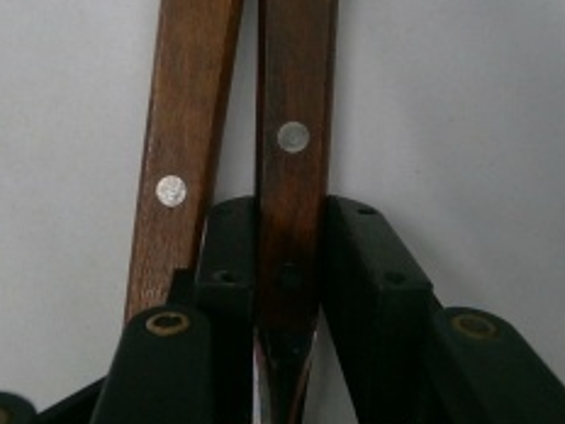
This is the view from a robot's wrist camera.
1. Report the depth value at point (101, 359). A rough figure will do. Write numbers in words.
Four inches
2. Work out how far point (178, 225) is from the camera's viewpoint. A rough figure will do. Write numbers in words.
Four inches
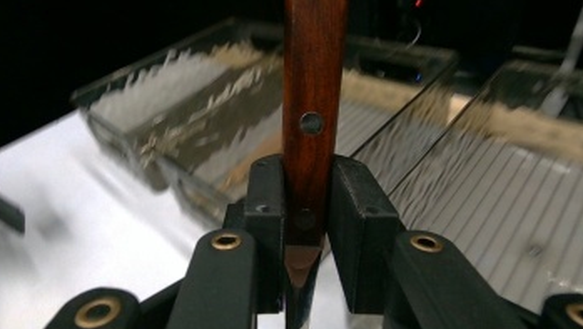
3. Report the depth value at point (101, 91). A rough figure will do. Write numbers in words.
Seventeen inches
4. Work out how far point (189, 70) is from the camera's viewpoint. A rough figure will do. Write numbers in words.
Twenty inches
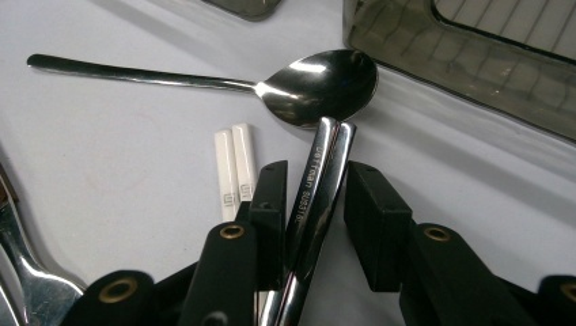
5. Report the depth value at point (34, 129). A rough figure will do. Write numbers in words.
Six inches
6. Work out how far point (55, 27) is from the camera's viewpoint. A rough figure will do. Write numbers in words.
Seven inches
